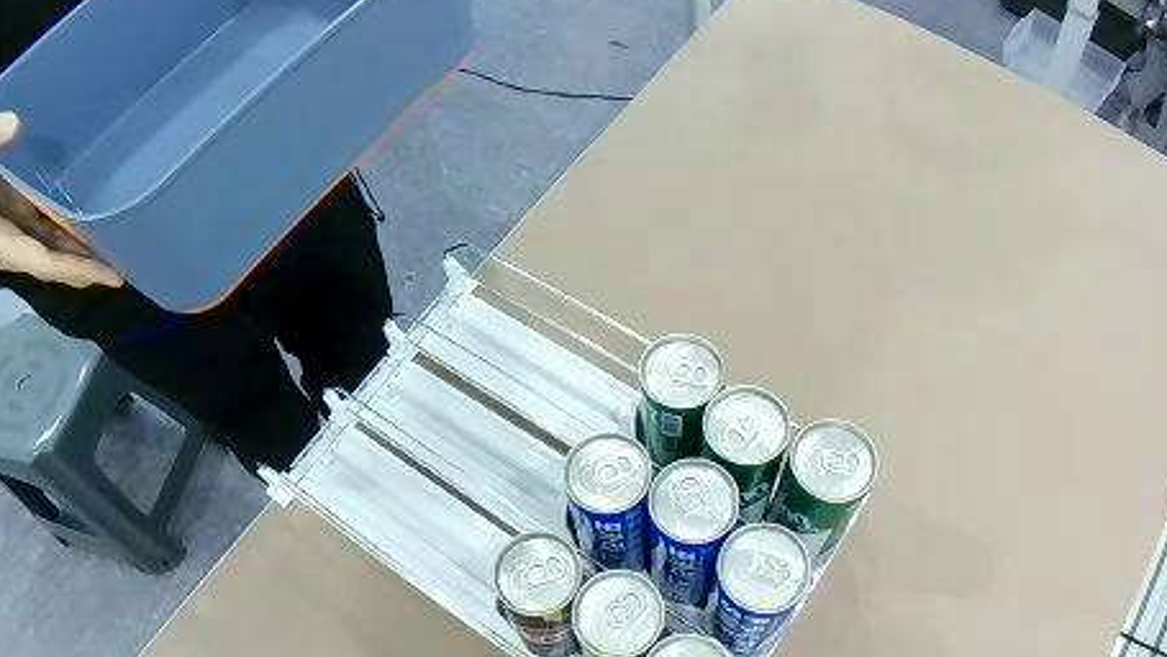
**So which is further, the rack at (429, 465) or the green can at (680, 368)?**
rack

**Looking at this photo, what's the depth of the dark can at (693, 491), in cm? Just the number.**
51

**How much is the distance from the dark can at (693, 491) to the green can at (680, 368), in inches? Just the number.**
3

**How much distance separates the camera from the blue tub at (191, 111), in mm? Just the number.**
554

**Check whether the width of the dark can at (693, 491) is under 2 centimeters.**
no

